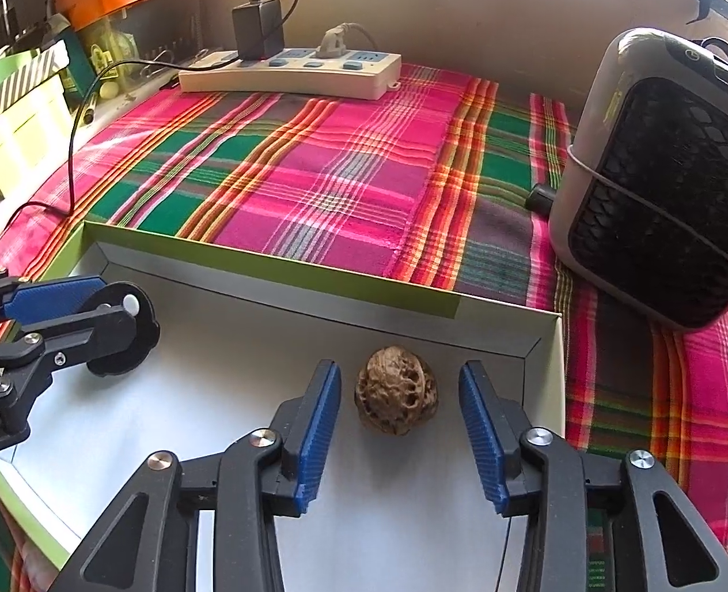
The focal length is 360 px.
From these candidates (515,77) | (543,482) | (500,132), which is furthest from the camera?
(515,77)

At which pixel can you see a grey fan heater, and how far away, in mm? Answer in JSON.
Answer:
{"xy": [682, 183], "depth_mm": 91}

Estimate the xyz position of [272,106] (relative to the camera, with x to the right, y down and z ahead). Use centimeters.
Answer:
(-8.7, -16.9, 28.1)

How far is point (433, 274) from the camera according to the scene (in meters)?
0.168

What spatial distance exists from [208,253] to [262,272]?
0.027 m

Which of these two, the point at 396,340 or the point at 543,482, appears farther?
the point at 396,340

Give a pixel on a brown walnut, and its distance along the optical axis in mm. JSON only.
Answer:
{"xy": [397, 390], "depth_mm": 109}

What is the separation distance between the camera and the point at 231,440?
0.405 ft

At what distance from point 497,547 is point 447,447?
0.045m

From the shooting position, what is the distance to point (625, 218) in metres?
0.119

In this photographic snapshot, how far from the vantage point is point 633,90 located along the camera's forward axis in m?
0.086

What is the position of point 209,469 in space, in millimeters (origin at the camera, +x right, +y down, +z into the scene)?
(-39, 42, 74)

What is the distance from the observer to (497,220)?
188 mm

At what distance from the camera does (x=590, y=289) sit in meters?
0.158

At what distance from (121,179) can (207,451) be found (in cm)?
23.5

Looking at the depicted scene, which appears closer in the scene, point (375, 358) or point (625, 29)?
point (375, 358)

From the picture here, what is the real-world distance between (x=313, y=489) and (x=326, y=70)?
0.317 meters

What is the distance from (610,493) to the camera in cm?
5.9

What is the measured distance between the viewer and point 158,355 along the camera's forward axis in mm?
144
